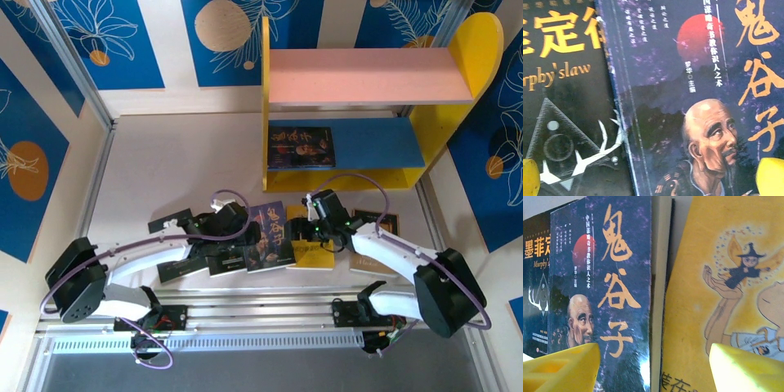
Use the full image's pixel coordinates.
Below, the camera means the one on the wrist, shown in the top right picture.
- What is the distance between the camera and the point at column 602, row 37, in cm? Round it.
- 14cm
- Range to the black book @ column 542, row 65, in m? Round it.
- 0.13m
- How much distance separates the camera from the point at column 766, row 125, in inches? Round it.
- 7in
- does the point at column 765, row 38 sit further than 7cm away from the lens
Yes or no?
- Yes
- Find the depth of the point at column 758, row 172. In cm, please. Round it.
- 10cm
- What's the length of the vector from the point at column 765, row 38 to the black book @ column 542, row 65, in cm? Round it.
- 16cm
